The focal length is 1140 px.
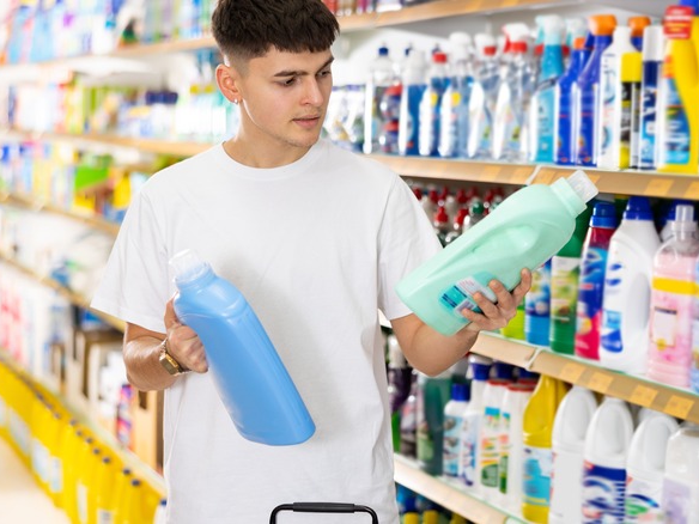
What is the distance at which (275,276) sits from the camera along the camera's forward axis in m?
1.82

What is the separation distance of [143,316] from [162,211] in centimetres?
18

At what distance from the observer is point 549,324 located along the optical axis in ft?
8.24

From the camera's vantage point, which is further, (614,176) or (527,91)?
(527,91)

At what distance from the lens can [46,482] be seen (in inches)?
203

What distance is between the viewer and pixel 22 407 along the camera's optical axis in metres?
5.80

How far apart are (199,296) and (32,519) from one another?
139 inches

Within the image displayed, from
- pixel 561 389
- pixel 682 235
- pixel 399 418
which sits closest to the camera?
pixel 682 235

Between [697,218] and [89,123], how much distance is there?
12.9 ft

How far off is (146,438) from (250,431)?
2609 millimetres

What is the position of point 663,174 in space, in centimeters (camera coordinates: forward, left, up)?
(204, -57, 16)

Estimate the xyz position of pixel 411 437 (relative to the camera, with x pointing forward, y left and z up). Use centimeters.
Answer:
(304, -16, -47)

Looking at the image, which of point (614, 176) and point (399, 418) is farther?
point (399, 418)

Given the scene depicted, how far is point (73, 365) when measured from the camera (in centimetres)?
542

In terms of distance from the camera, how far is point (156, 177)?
1893 millimetres

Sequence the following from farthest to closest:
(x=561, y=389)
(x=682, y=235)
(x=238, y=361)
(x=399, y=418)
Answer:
(x=399, y=418)
(x=561, y=389)
(x=682, y=235)
(x=238, y=361)

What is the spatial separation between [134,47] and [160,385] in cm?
312

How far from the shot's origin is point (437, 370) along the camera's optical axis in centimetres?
187

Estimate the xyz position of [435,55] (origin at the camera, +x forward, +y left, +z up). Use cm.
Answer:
(289, -22, 52)

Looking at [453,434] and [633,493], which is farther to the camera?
[453,434]

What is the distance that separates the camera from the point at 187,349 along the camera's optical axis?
1.69 m

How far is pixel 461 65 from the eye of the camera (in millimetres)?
2866

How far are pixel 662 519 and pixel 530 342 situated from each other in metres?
0.51
